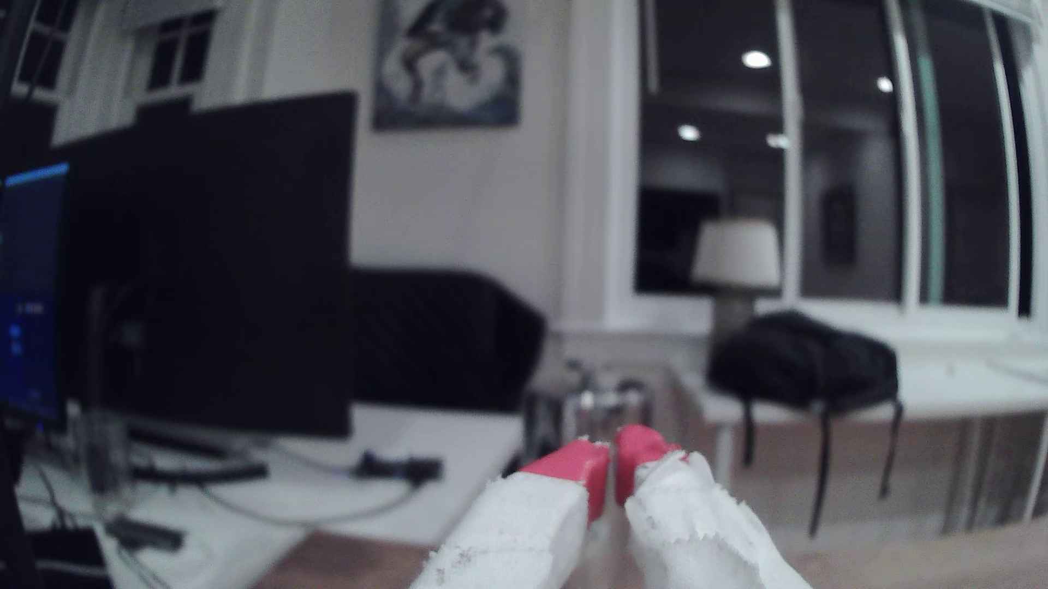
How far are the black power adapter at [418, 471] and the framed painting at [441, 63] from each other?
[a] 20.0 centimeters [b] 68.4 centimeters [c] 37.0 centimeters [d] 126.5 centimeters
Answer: d
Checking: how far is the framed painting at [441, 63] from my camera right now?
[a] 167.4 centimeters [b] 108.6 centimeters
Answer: a
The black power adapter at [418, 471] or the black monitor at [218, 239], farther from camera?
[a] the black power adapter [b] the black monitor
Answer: a
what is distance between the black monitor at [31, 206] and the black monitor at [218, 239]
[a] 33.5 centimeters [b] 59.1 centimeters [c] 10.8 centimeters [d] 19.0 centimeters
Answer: a
